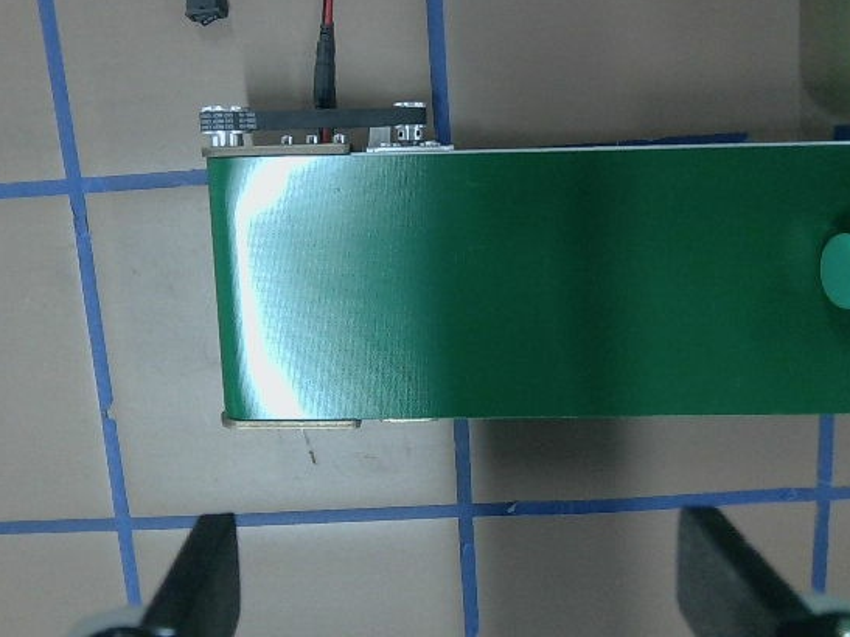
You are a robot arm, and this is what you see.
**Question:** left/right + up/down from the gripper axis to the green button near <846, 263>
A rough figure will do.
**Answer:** right 22 cm; up 4 cm

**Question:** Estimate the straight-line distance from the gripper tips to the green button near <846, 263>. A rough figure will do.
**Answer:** 31 cm

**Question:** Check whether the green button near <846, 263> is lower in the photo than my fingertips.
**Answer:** no

